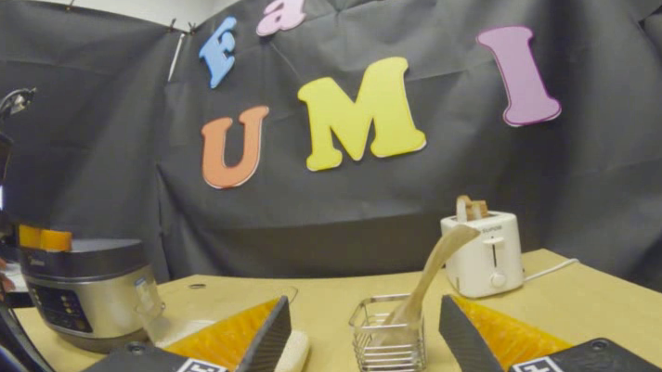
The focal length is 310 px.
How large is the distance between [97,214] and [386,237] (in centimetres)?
112.9

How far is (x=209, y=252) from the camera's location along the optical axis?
3.662ft

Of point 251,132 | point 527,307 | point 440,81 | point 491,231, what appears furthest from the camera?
point 251,132

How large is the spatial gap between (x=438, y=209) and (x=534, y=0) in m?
0.746

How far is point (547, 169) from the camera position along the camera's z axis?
62.0 centimetres

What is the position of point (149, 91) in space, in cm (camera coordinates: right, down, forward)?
(-90.0, -52.4, 124.8)

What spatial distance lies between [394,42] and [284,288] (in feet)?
2.863

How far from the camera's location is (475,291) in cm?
49.2

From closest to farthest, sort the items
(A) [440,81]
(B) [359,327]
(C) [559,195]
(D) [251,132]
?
(B) [359,327]
(C) [559,195]
(A) [440,81]
(D) [251,132]

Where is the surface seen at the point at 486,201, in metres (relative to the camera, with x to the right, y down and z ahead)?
(0.391, 0.043, 0.698)

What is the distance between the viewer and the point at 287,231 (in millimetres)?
929

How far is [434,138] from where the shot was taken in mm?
743

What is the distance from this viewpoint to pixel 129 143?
1.146 metres

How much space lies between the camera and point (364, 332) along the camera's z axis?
30.1 cm

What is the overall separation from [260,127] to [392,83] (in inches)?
18.92

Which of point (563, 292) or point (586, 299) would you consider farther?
point (563, 292)

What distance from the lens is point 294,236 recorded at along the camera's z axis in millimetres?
919

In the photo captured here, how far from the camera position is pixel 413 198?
76.5 cm

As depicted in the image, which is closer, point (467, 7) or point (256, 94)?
point (467, 7)

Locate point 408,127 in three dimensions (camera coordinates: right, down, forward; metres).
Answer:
(0.205, -0.178, 0.778)

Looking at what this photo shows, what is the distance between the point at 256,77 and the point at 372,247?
0.805 meters

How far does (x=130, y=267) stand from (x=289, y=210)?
1.930 ft

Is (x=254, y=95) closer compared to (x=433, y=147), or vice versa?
(x=433, y=147)
